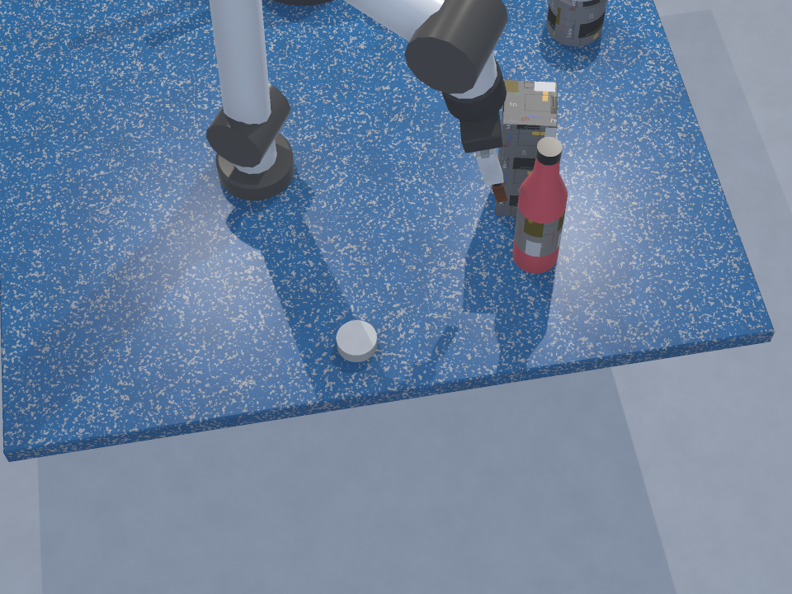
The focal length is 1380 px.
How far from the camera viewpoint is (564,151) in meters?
1.92

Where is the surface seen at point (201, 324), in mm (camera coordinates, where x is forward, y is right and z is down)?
(1775, -250, 36)

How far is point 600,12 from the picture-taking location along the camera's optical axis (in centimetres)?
196.6

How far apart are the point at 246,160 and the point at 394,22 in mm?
445

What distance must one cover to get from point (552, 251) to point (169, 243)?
1.670 ft

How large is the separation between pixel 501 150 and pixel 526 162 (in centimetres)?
4.1

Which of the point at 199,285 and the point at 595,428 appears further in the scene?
the point at 595,428

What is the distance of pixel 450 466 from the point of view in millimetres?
2496

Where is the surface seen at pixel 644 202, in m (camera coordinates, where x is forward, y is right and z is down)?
(1.868, 0.337, -0.128)

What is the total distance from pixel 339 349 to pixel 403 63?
492 millimetres

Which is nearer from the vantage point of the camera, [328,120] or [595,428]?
[328,120]

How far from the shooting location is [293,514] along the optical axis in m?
2.45

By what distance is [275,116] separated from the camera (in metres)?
1.79

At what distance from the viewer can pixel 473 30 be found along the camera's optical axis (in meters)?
1.39

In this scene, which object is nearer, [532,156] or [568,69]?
[532,156]

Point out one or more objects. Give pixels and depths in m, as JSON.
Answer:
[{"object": "bottle", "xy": [540, 210], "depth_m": 1.691}, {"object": "box", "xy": [523, 134], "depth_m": 1.706}]

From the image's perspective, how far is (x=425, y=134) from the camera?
1.93 metres

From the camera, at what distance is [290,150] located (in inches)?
74.01
